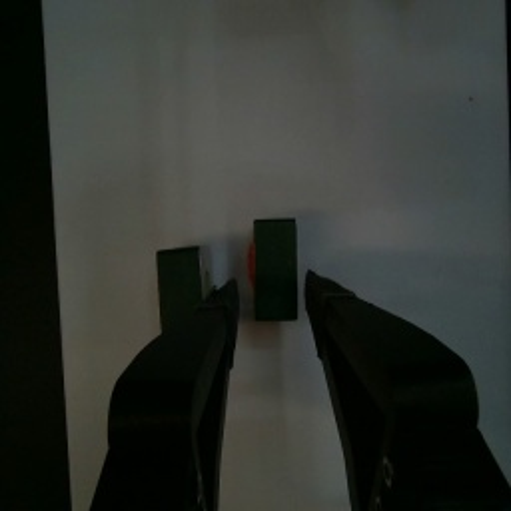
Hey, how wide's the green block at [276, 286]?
2.0 centimeters

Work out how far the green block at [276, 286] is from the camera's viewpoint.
Roughly 15.7 centimeters from the viewpoint.

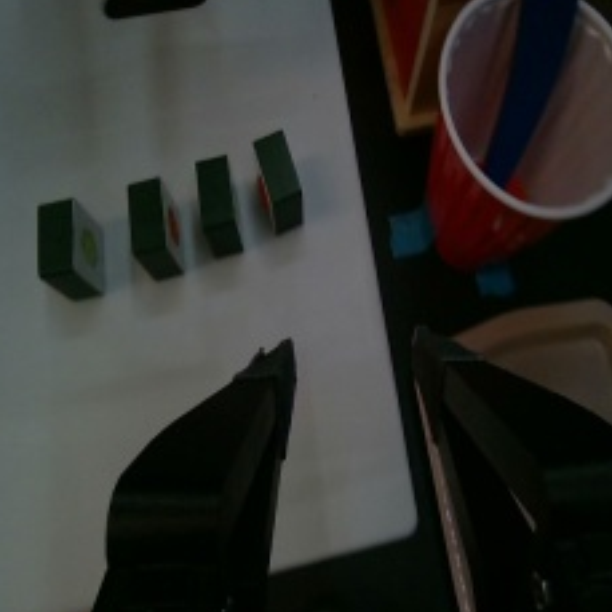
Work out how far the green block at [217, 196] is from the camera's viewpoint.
Roughly 26.1 centimeters from the viewpoint.

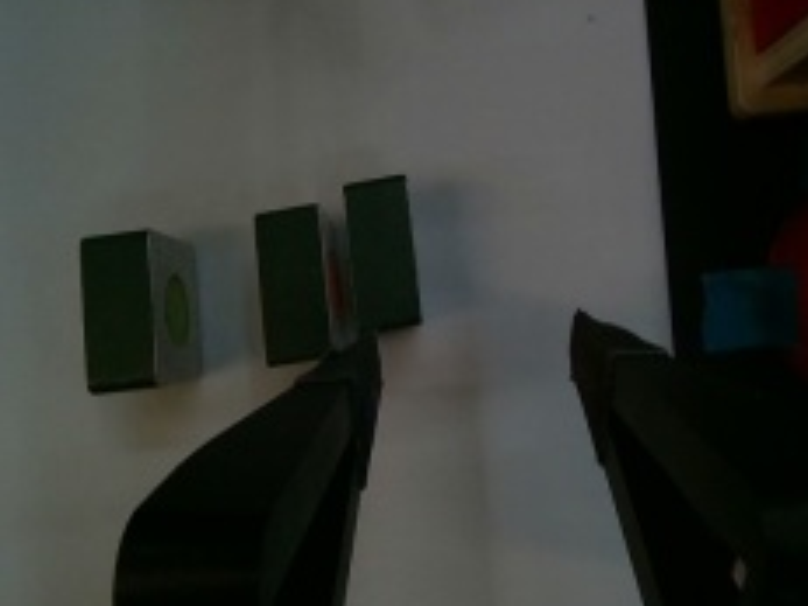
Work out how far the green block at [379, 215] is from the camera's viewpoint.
Roughly 18.1 centimeters from the viewpoint.

